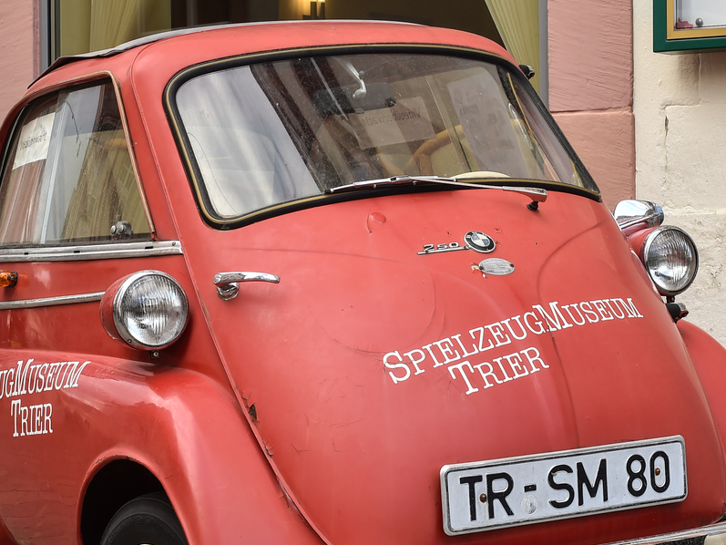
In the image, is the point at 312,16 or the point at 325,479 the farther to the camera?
the point at 312,16

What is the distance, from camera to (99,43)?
298 inches

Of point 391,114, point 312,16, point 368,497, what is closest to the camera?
point 368,497

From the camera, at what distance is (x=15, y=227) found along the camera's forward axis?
4.81 meters

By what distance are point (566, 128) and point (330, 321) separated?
249 centimetres

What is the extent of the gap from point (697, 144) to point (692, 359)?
5.05 feet

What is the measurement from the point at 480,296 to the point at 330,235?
410 millimetres

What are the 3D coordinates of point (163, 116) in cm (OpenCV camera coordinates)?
(-55, -43, 415)

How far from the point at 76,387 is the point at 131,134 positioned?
0.72 meters

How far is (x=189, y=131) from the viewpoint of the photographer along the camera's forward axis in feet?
13.5

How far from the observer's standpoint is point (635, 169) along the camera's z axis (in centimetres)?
581

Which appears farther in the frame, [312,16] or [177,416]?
[312,16]

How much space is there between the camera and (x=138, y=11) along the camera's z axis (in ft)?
24.9

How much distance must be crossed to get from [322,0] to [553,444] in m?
3.56

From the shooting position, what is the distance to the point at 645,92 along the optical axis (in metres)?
5.78

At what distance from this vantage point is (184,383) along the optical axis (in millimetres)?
3785

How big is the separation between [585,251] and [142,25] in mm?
4035

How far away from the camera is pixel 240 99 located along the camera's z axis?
13.6 feet

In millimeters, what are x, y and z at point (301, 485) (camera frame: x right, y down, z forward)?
(-144, 501, 3583)

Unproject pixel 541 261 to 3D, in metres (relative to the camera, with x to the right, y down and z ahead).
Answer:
(0.47, -0.03, 4.01)

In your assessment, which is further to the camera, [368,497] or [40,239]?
[40,239]

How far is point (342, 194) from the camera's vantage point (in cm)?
398

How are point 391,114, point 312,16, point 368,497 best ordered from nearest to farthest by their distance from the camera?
1. point 368,497
2. point 391,114
3. point 312,16
